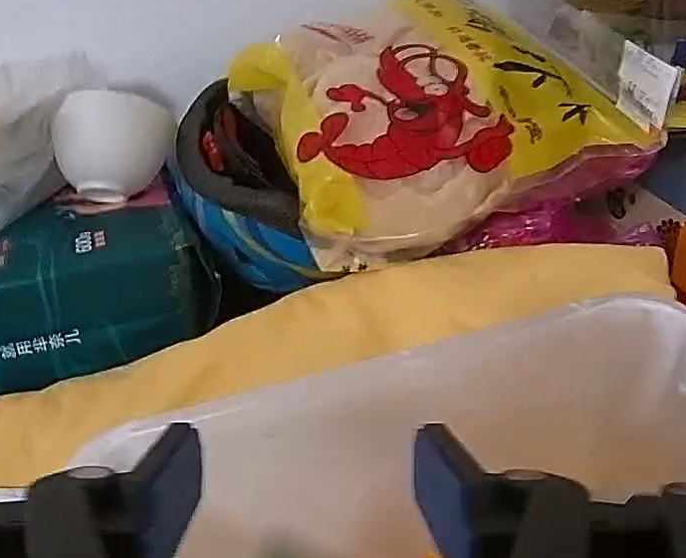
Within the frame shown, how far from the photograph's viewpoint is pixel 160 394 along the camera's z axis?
0.412 metres

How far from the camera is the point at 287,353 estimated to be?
43.5cm

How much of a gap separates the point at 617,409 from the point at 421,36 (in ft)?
0.926

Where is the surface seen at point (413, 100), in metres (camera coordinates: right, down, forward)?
(0.043, -0.108, 0.442)

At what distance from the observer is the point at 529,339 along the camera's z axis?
30.2cm

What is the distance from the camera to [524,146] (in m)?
0.444

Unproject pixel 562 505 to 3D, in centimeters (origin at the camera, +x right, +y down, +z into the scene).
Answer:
(2.9, 3.0, 9.2)

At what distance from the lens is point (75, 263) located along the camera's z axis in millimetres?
464

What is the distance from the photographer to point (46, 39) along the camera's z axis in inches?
21.46

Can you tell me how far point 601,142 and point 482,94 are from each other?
0.089 m

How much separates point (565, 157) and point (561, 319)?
18.8 centimetres

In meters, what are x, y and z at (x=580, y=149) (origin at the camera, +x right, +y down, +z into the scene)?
(0.155, -0.083, 0.463)

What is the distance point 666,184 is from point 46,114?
48.6 centimetres

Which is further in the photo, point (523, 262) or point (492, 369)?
point (523, 262)

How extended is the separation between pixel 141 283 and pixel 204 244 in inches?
2.41

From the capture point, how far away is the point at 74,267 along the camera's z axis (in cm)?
46.1

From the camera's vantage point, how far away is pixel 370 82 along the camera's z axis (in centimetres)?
45.2

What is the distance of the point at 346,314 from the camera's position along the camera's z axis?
1.496 ft

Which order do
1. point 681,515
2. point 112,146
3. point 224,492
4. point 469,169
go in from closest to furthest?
1. point 681,515
2. point 224,492
3. point 469,169
4. point 112,146

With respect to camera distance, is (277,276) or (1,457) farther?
(277,276)

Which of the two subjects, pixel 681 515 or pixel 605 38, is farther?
pixel 605 38

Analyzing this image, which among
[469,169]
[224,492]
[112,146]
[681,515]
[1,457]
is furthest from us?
[112,146]

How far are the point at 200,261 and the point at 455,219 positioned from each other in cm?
17.3
